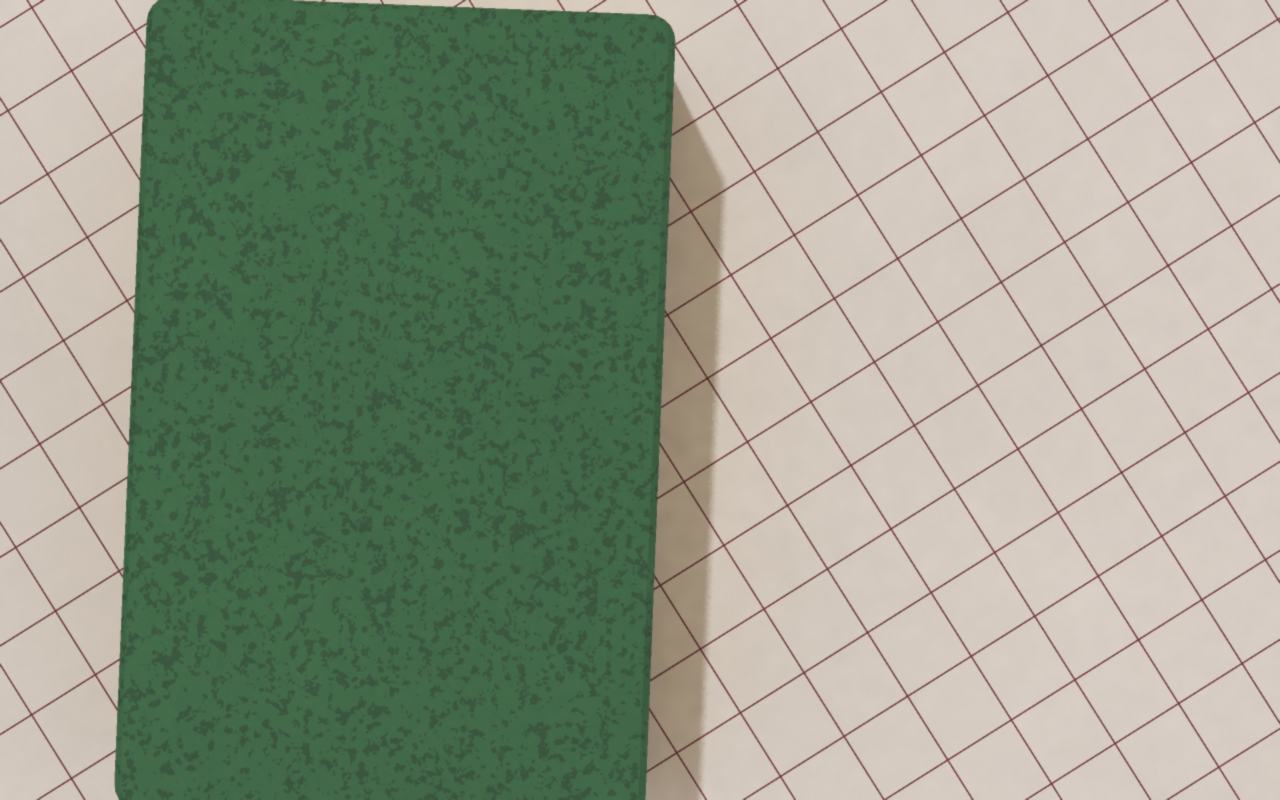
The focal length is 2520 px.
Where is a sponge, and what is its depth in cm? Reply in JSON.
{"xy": [394, 403], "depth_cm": 34.8}
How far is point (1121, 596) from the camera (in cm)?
38.8
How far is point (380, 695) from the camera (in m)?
0.35
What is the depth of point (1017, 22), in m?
0.39
